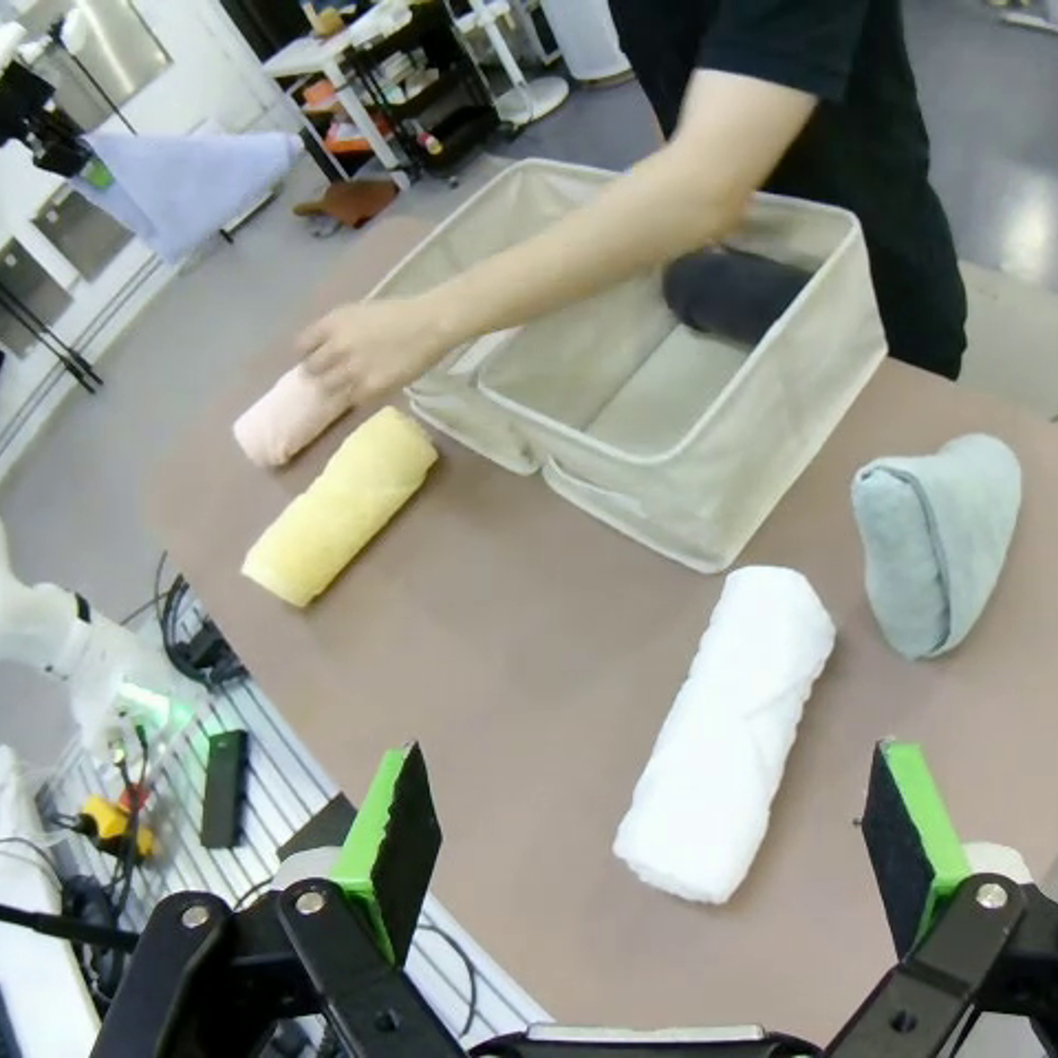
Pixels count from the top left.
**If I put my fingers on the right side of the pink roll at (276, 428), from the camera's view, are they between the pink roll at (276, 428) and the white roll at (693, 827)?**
yes

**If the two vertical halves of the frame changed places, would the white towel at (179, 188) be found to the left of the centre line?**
no

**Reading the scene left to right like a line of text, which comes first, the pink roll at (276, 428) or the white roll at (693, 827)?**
the pink roll

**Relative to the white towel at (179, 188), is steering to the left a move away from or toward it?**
toward

